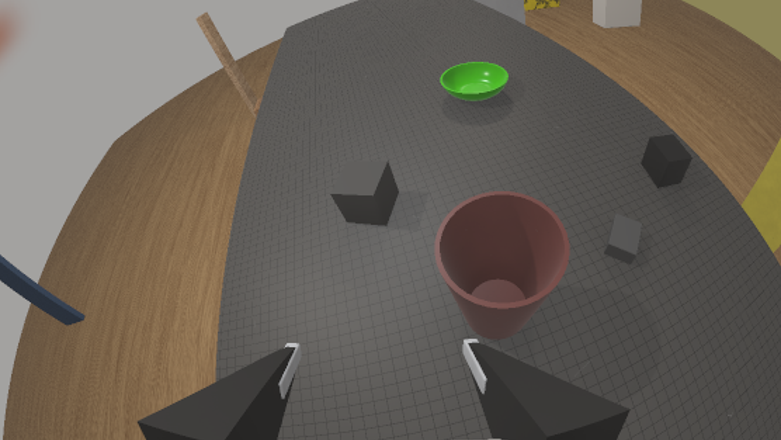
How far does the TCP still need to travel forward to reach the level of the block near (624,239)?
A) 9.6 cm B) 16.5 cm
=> A
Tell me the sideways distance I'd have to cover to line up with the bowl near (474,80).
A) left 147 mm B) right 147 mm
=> B
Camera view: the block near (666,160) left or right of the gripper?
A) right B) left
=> A
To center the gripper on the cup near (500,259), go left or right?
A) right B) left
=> A
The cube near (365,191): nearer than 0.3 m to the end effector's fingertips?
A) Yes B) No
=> A
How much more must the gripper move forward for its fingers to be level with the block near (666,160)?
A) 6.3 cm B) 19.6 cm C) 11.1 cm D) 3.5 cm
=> C
